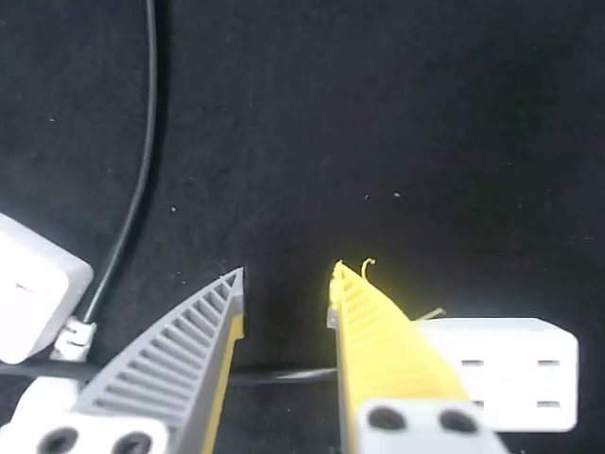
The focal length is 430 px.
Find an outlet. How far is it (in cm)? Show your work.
Pixel: (501, 369)
Edges: (499, 318), (499, 431)
Span in pixels = 431 - 318 = 113 px
Actual span ≈ 3.1 cm
Distance from the camera = focal length * actual span / span in pixels = 430 * 3.1 / 113 = 11.8 cm
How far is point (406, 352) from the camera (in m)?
0.092
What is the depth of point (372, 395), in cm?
8.1
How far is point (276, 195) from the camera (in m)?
0.140
